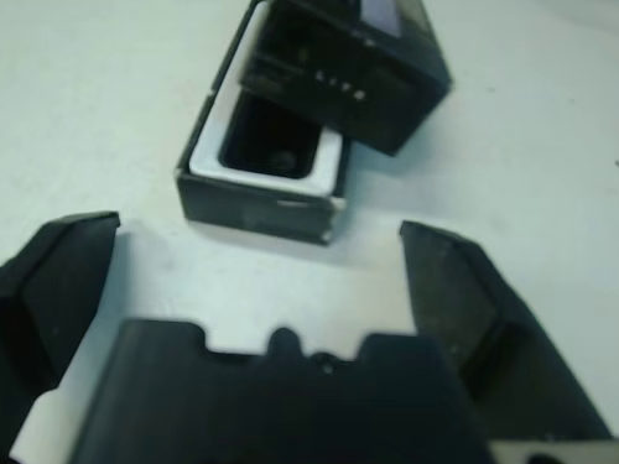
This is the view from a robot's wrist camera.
does pixel x=0, y=87 sit closer to the lens than pixel x=258, y=180 does
no

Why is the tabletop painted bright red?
It isn't red; the surface is a pale, whitish colour.

Quick one: depth of the box at x=259, y=182? I need it in centimeters.
Depth: 10.9 cm.

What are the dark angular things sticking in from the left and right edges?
The gripper's fingers

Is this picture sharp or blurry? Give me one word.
Blurry

Camera-to-pixel x=617, y=196 range? I need it in centimeters.
It's 16.4 cm away.

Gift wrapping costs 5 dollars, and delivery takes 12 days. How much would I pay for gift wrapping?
Gift wrapping costs 5 dollars.

